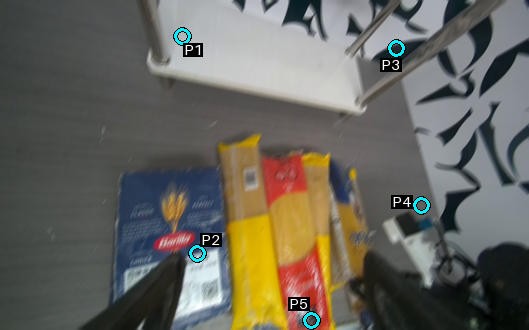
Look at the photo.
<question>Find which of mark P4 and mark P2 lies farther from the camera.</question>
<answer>mark P4</answer>
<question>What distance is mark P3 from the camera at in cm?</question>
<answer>about 70 cm</answer>
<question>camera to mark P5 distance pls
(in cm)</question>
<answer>about 29 cm</answer>
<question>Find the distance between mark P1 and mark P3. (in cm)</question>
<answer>about 76 cm</answer>
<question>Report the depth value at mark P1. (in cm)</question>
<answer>about 36 cm</answer>
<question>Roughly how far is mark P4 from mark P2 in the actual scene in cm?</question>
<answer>about 64 cm</answer>
